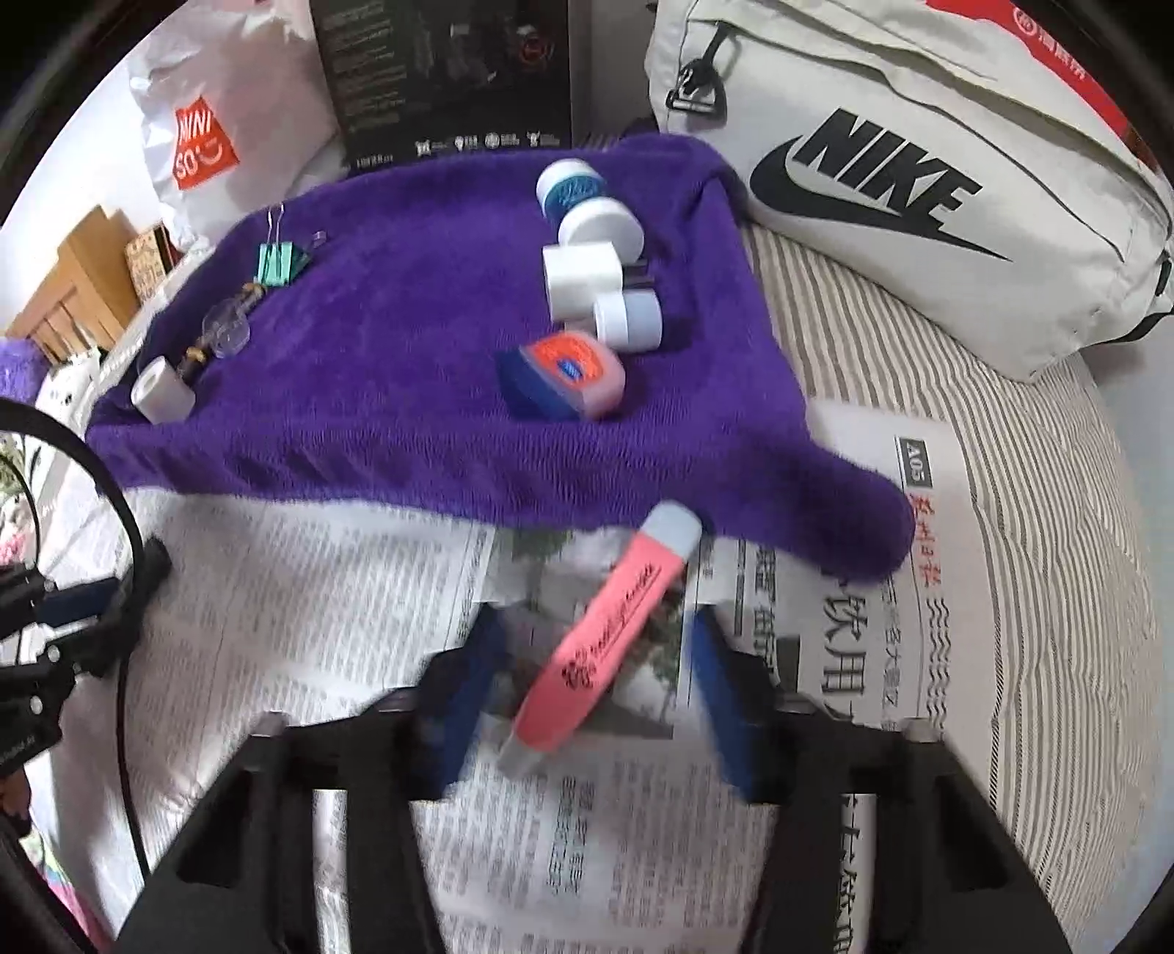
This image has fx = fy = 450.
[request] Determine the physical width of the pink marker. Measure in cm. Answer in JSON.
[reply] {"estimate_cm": 1.5}
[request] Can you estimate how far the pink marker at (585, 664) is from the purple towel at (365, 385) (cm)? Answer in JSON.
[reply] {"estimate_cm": 13.7}
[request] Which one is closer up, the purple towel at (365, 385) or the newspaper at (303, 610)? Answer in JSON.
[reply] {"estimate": "newspaper"}
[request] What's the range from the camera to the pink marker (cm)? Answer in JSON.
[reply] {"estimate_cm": 11.0}
